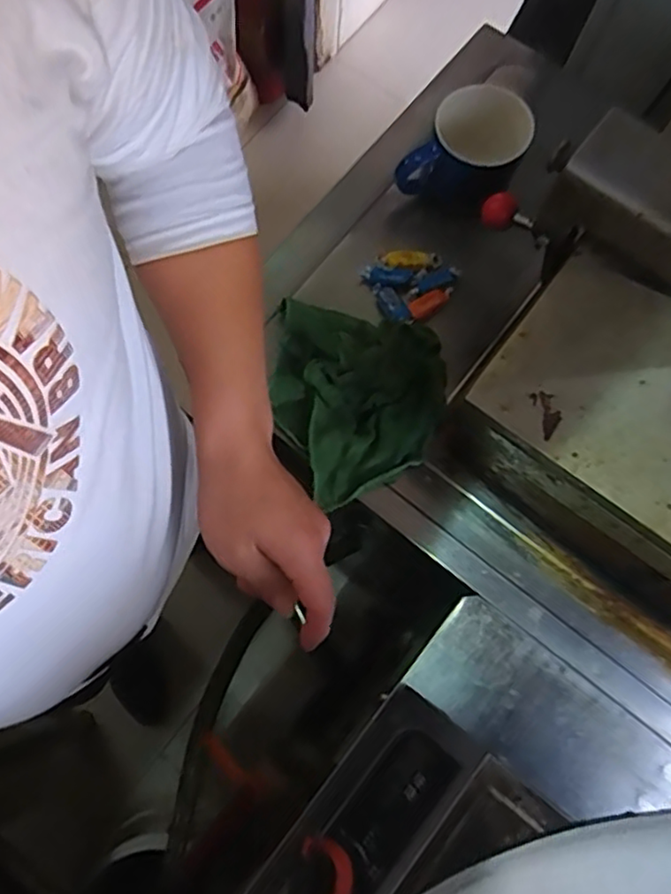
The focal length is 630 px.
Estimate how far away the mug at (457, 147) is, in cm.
67.2
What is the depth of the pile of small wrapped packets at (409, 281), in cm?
65.9
